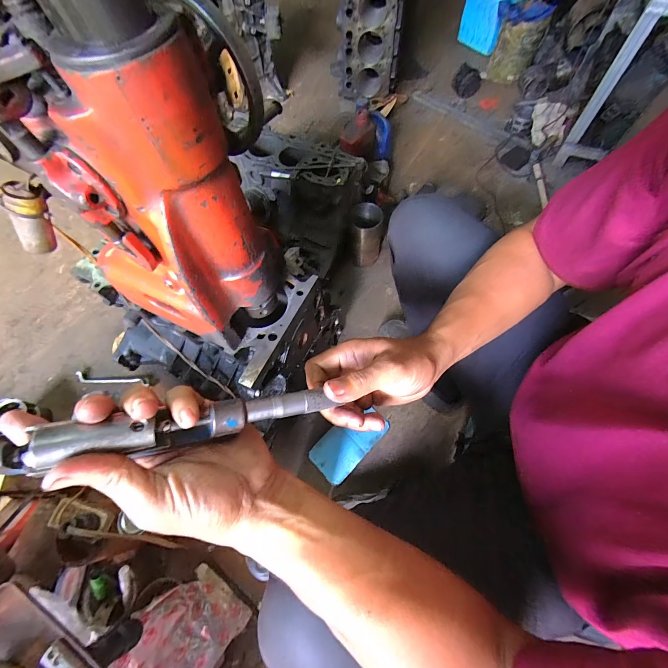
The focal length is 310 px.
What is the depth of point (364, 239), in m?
0.868
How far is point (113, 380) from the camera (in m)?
0.831
